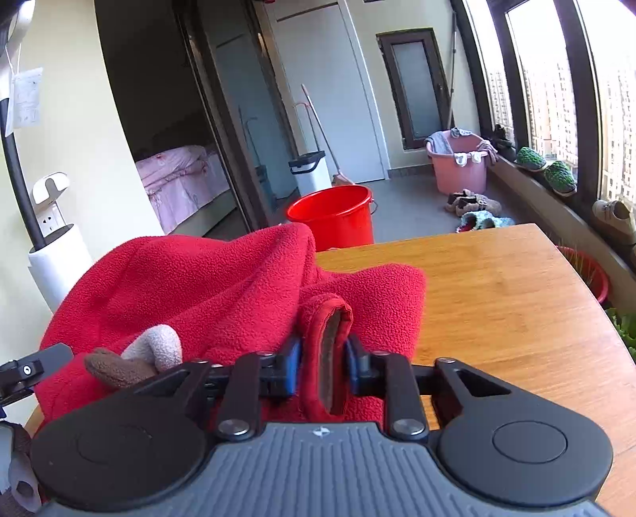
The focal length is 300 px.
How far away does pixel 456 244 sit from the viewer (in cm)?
28.4

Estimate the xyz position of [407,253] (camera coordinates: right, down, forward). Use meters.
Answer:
(0.089, -0.018, 0.296)

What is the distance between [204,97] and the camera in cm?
126.7

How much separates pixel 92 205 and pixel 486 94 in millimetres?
2319

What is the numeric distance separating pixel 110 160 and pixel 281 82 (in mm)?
1771

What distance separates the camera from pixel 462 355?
17.5 centimetres

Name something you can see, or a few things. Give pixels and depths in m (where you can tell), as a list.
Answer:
- red fleece garment (199, 278): 0.175 m
- red bucket (334, 215): 0.999 m
- wooden table (497, 286): 0.216 m
- red cuff (326, 318)
- red plant pot (588, 275)
- pink basin (458, 179): 1.562 m

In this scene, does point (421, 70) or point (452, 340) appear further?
point (421, 70)

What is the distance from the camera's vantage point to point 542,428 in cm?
4.6

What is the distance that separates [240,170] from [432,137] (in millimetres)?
1275

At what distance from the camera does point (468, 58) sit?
1565 millimetres

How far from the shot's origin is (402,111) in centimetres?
196.6

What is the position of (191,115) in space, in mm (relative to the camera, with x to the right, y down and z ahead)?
(-970, -1158, 1858)

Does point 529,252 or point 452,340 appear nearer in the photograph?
point 452,340

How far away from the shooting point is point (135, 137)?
1699 millimetres

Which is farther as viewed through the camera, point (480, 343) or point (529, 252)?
point (529, 252)

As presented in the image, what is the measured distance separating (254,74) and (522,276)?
241.2 centimetres

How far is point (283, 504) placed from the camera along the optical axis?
4.0cm
